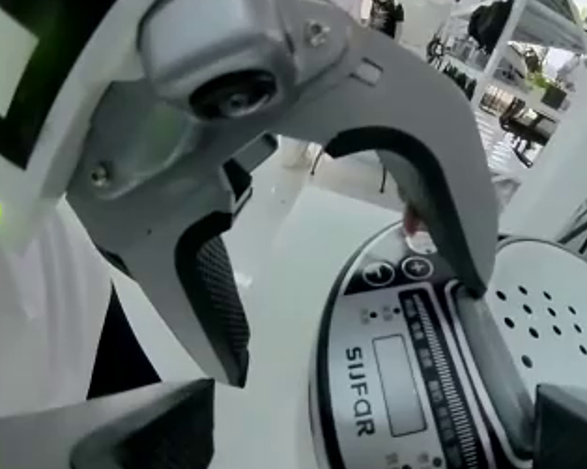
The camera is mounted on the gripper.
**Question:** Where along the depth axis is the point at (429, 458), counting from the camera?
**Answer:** It's 7.1 cm away.

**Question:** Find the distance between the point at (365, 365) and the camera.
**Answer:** About 10.2 cm from the camera.

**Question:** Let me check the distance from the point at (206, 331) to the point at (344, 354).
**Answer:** Around 6.5 cm, point to point.

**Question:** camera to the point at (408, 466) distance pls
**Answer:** It's roughly 7.1 cm from the lens.

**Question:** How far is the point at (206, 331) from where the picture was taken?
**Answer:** The point at (206, 331) sits about 13.0 cm away.

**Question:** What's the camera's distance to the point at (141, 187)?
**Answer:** Roughly 10.2 cm.

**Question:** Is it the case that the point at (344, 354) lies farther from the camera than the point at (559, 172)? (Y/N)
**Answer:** N

